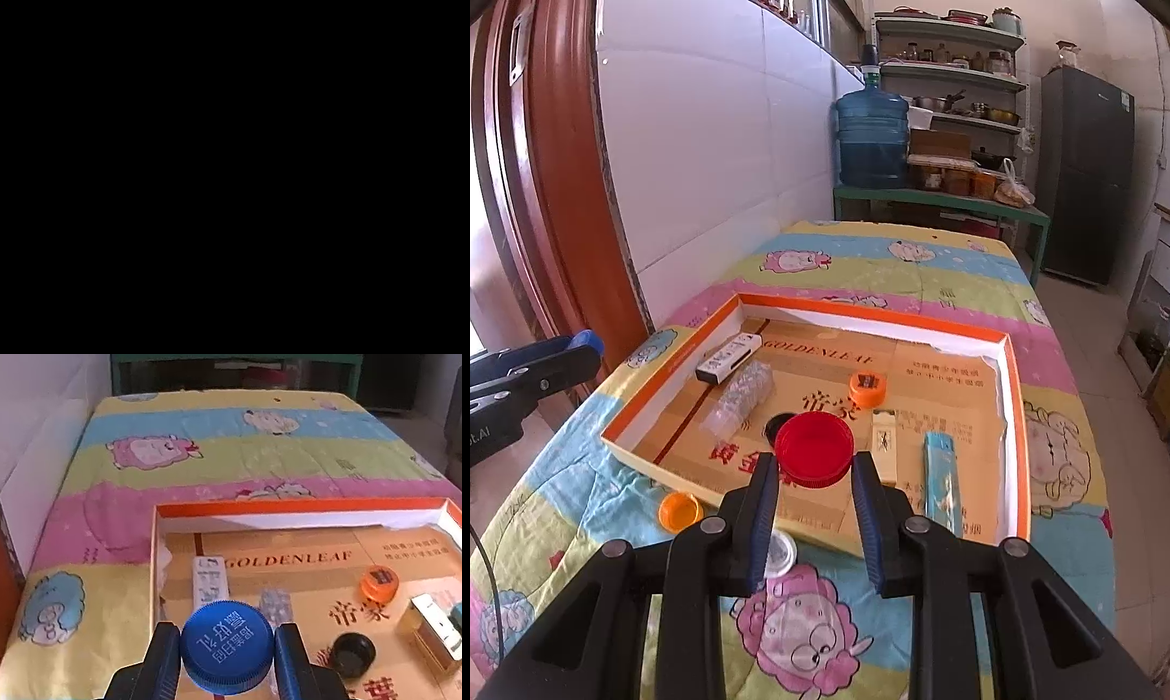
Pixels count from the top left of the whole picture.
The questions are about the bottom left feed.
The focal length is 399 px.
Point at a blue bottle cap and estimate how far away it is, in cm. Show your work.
Location: (228, 648)
Opposite edges: (228, 600), (228, 696)
Size in the image = 696 − 600 = 96 px
Physical size ≈ 3.1 cm
Distance from the camera = focal length × physical size / size in the image = 399 × 3.1 / 96 = 12.9 cm
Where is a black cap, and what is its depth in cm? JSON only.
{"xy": [352, 651], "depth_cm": 24.7}
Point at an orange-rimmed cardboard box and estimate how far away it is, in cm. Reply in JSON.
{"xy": [302, 509], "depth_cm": 36.0}
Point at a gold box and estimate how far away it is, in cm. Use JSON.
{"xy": [435, 629], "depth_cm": 25.1}
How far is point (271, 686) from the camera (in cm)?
22.8
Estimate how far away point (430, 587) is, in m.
0.308
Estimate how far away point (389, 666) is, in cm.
24.7
